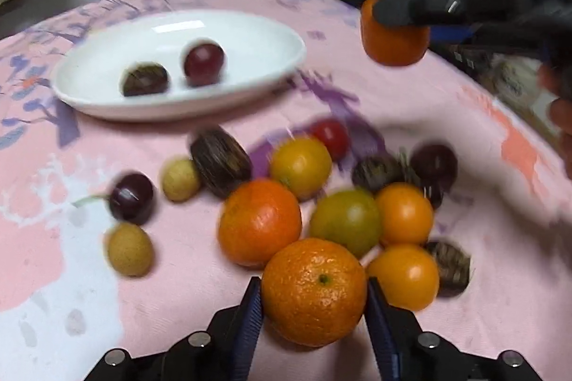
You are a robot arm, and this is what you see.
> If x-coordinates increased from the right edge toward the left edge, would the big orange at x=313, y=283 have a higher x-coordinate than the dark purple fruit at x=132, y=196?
No.
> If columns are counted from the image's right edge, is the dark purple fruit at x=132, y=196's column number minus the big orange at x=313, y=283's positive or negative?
Positive.
